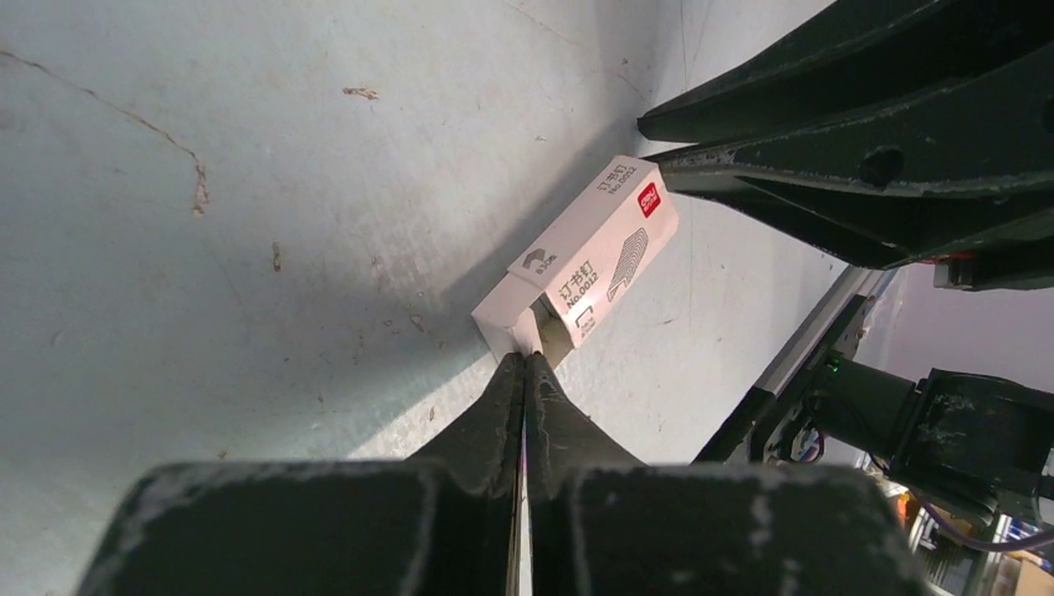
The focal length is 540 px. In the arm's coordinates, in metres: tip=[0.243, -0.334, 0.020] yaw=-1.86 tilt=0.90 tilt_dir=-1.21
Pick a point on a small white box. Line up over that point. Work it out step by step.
Small white box: pixel (572, 273)
Spot straight below the gripper: (492, 348)
Gap right in the image ~ 0.014 m
Gap up in the image ~ 0.024 m
Image right, in the arm's axes = (cos(yaw), sin(yaw)) = (cos(-1.86), sin(-1.86)) = (-0.285, -0.958)
Image up, in the arm's axes = (-sin(yaw), cos(yaw)) = (0.958, -0.285)
Move = gap right * image right + gap up * image up = 0.014 * (-0.285, -0.958) + 0.024 * (0.958, -0.285) = (0.019, -0.020) m
Target = tip + move = (0.243, -0.334) + (0.019, -0.020) = (0.262, -0.354) m
Distance to move = sqrt(0.019**2 + (-0.020)**2) = 0.028 m
Lined up before moving (within 0.02 m)? 0.028 >= 0.02, so no
